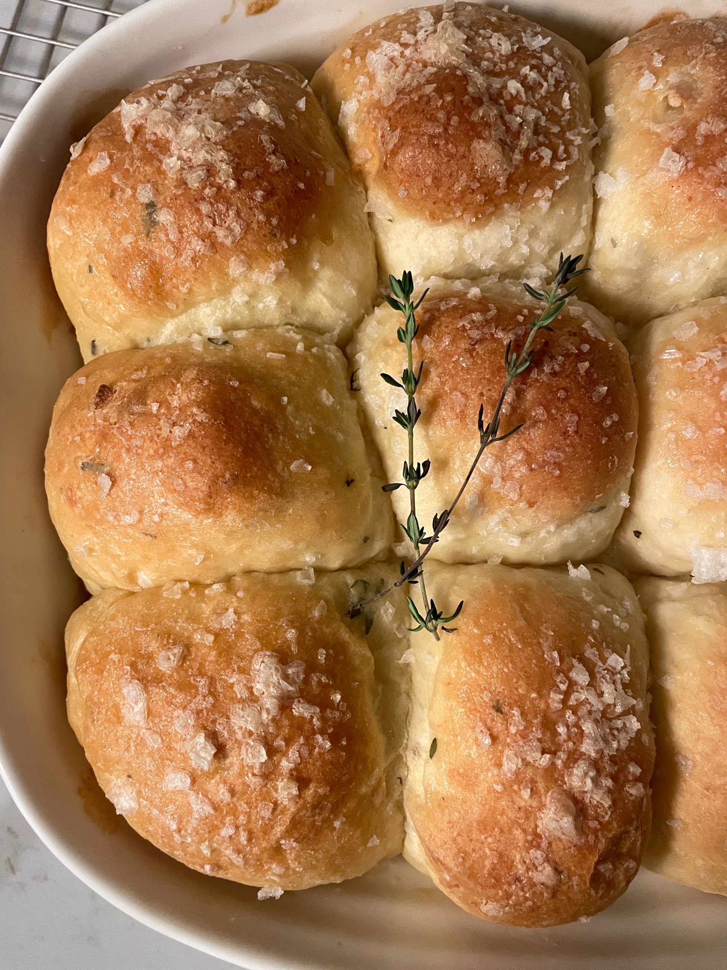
point x=194, y=316 depth: 21.2 cm
depth reading for the dinner roll @ x=529, y=743: 19.4 cm
point x=425, y=506 z distance from camera: 20.8 cm
distance camera to point x=105, y=490: 20.1 cm
